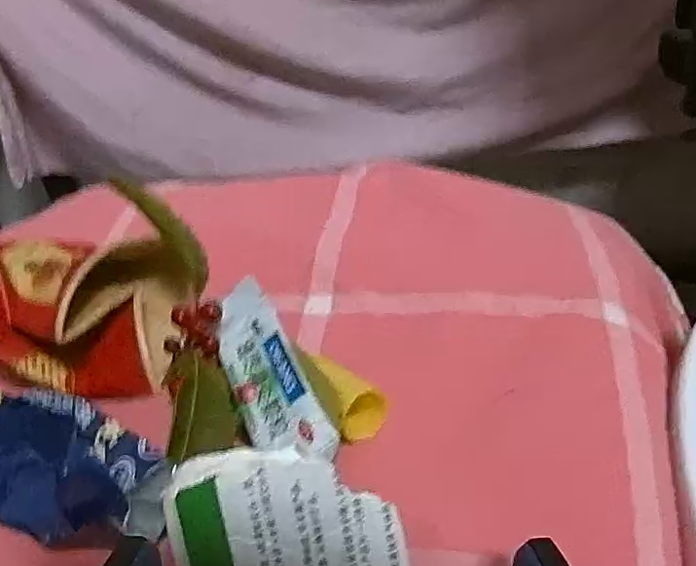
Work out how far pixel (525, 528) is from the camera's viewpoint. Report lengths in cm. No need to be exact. 13 centimetres
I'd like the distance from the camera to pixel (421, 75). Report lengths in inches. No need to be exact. 35 inches
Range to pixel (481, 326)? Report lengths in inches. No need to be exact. 8 inches
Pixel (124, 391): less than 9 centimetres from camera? Nope
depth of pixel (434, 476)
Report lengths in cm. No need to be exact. 15 centimetres
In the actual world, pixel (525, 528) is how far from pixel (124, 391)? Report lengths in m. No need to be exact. 0.14 metres
